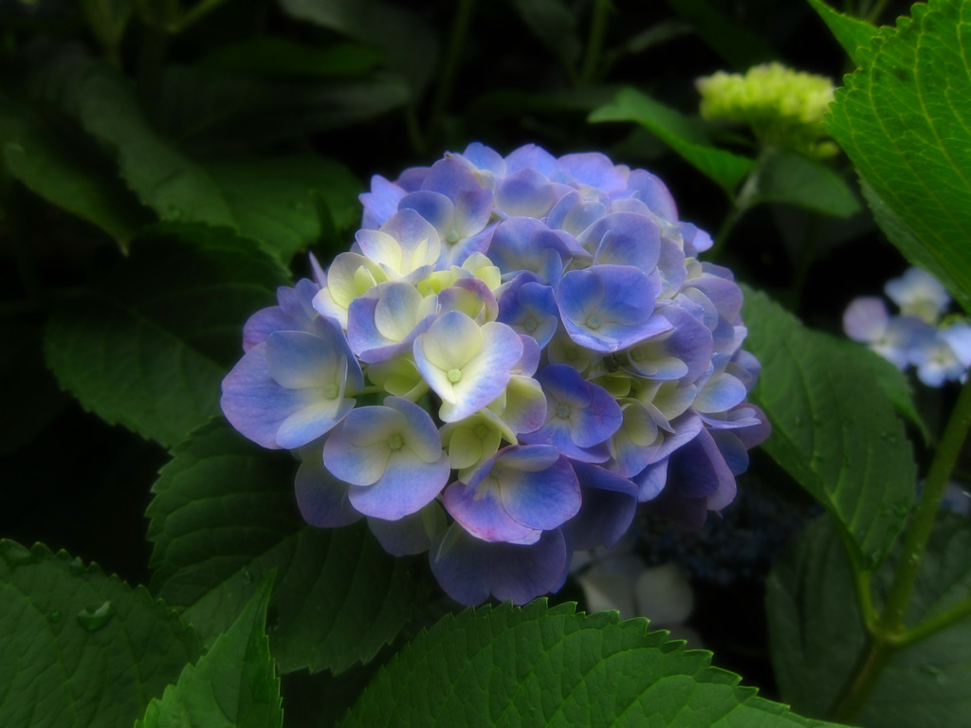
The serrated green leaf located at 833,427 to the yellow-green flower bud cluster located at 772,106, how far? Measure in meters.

0.123

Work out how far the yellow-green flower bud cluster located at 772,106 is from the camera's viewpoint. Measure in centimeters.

39.5

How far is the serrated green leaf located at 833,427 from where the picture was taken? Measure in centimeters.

34.0

